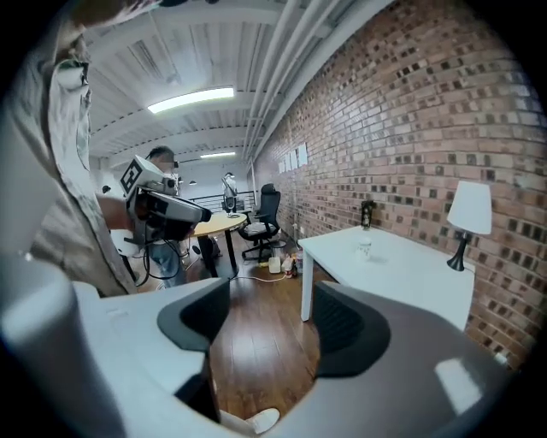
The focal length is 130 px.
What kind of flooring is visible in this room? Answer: The floor appears to be made of dark brown wood.
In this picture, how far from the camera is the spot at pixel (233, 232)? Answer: about 348 centimetres
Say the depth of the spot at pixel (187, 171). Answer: about 440 centimetres
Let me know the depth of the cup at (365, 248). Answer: about 49 centimetres
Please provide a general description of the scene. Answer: The photo shows an indoor workspace with a long brick wall on the right and a white ceiling with bright lights. A white table with a lamp stands along the wall, while an office chair and another table are visible farther back. A person in light-coloured clothing is partly visible at the left, and the gripper's dark-tipped fingers extend into the foreground.
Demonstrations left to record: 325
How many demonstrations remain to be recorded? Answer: 325 demonstrations
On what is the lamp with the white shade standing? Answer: The lamp is standing on the white table beside the brick wall.
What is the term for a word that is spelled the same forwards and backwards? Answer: Such a word is called a palindrome.
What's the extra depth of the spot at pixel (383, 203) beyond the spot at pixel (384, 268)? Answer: about 33 centimetres
